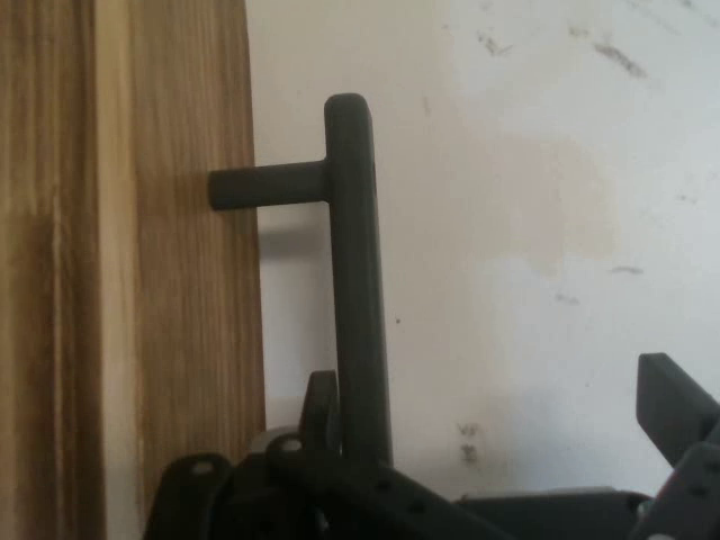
Judging by depth only, is point (554,393) nearer to the viewer than the long black bar handle at (359,282)?
No.
Judging by depth only, is point (37,469) nearer to the viewer than point (590,372)?
Yes.
Judging by depth only, is point (151,245) nearer to the viewer than point (431,347)?
Yes.
What's the depth to point (496,192)? Use m. Number only.
0.279
Guess how far point (668,142) is from the lens. Use m. Number only.
0.270
need distance the long black bar handle at (359,282) to point (151,245)
Use m. Number only.
0.064
